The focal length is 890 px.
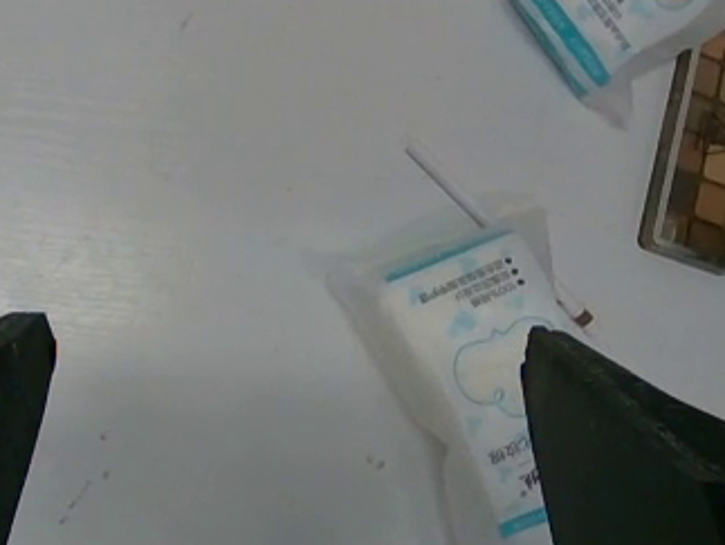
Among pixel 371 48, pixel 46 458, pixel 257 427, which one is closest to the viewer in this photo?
pixel 46 458

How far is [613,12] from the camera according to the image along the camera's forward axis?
0.404 metres

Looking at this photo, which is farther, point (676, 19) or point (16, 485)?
point (676, 19)

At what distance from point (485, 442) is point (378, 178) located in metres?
0.127

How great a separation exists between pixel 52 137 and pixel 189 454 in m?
0.145

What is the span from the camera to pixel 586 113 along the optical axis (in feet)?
1.430

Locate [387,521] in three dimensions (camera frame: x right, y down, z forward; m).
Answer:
(0.010, 0.109, 0.391)

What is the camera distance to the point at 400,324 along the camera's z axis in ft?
1.203

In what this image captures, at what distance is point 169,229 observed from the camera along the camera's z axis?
0.375 metres

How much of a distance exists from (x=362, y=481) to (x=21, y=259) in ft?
0.569

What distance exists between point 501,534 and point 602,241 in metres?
0.149

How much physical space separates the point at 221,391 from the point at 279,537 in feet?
0.219

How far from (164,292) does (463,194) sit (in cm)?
14.5

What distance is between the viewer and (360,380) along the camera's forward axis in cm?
39.2

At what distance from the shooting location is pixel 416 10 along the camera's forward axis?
1.362 feet

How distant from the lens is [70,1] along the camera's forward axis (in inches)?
14.59

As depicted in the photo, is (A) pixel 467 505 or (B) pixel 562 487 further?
(A) pixel 467 505

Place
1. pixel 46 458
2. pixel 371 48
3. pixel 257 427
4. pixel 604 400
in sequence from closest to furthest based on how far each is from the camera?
1. pixel 604 400
2. pixel 46 458
3. pixel 257 427
4. pixel 371 48

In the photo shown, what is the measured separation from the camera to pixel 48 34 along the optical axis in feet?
1.203

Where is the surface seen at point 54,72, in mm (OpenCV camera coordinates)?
(-131, -85, 366)

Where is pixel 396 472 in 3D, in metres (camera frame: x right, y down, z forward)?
(0.014, 0.088, 0.393)

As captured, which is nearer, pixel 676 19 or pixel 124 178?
pixel 124 178

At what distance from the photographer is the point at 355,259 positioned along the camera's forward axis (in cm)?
39.7
